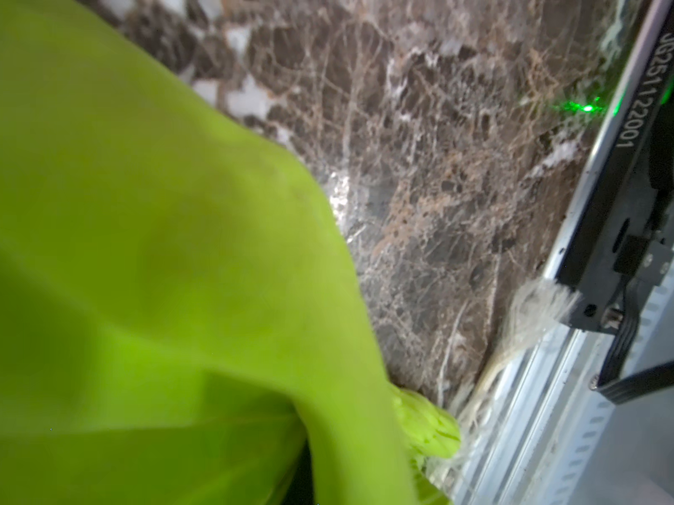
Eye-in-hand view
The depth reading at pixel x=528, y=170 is 11.1 centimeters.
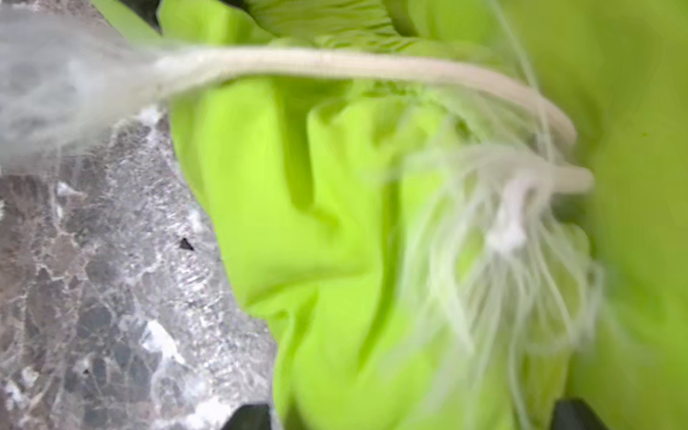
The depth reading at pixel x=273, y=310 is 11.7 centimeters.
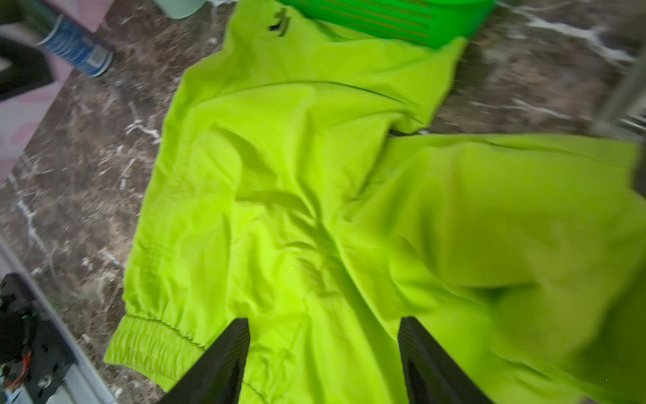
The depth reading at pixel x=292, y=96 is 27.3 centimeters.
